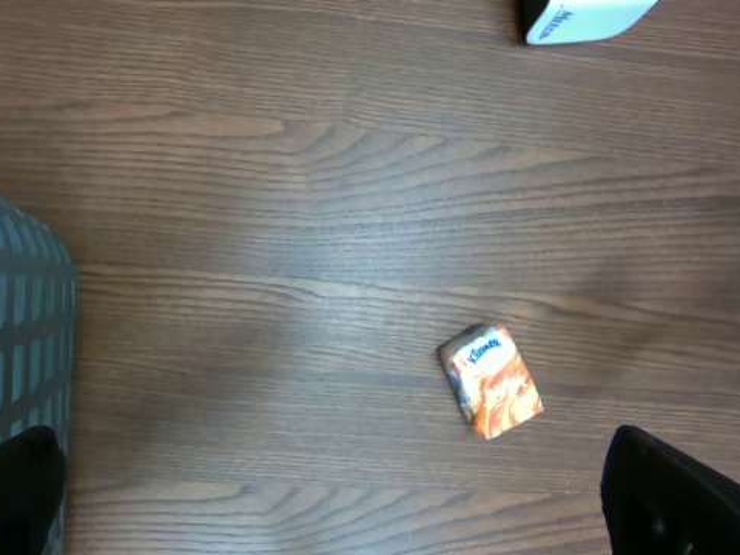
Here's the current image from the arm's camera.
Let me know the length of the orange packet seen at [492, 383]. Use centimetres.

7.9 cm

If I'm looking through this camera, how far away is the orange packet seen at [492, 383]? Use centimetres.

37.5 cm

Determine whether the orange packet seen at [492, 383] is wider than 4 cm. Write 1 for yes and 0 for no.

1

